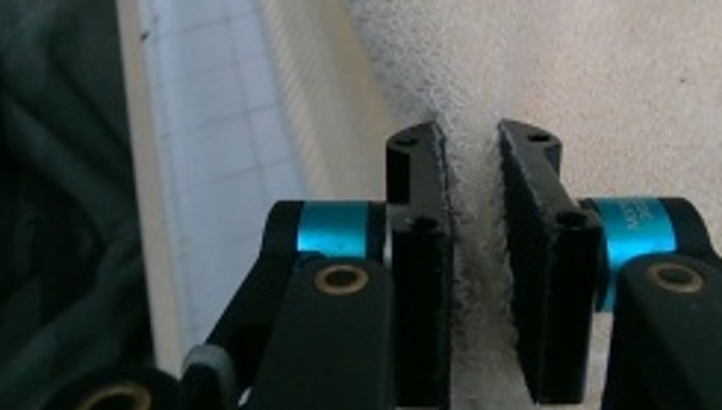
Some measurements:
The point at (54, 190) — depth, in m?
I'd estimate 0.294 m.
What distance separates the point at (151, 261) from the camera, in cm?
Depth: 16.7 cm.
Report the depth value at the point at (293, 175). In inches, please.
The camera is 6.9 in from the point at (293, 175).
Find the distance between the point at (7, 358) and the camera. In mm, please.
234 mm or so.
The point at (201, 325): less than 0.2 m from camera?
Yes
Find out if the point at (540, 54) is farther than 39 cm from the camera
No
